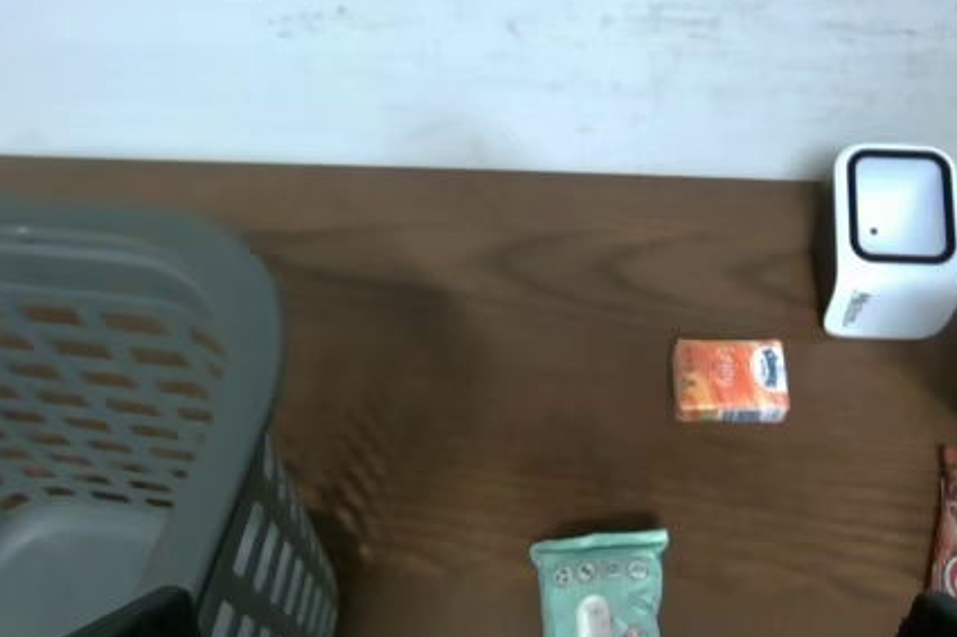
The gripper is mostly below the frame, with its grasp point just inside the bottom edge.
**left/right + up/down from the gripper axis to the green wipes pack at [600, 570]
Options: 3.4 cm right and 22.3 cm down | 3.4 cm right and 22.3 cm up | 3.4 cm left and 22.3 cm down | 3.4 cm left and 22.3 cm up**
3.4 cm right and 22.3 cm down

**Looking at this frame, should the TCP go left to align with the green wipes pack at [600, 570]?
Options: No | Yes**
No

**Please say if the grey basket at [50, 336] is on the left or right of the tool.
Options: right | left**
left

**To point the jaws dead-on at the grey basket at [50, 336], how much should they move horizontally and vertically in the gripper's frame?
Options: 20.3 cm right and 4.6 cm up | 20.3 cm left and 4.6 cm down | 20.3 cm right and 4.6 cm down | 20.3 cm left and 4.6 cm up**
20.3 cm left and 4.6 cm down

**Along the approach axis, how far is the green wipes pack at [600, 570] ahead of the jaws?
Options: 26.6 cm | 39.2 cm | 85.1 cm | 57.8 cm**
26.6 cm

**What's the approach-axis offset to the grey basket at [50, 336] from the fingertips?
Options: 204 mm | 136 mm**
204 mm

